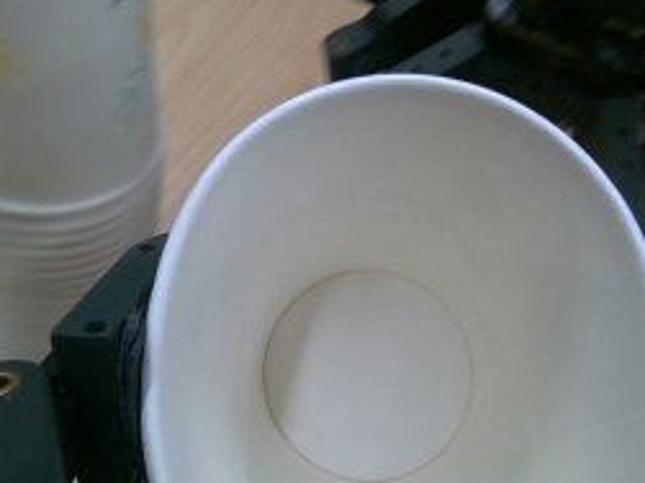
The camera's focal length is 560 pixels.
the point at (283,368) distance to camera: 11.8 cm
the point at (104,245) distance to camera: 18.0 cm
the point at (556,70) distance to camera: 16.6 cm
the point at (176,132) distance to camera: 34.1 cm
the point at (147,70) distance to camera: 15.8 cm
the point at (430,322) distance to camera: 11.4 cm
